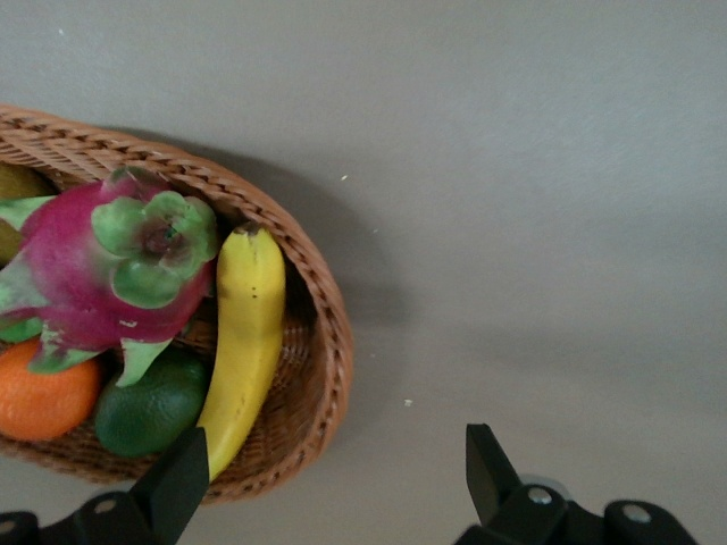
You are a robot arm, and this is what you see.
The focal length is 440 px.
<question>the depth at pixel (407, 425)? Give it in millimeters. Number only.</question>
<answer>337</answer>
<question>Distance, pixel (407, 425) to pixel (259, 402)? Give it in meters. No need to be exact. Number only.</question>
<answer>0.12</answer>
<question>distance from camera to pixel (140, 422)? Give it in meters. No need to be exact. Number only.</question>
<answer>0.26</answer>
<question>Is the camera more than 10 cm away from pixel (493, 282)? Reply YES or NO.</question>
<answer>YES.</answer>
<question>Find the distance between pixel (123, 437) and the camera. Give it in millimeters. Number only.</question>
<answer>265</answer>
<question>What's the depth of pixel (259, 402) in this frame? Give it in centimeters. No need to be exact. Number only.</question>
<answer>28</answer>
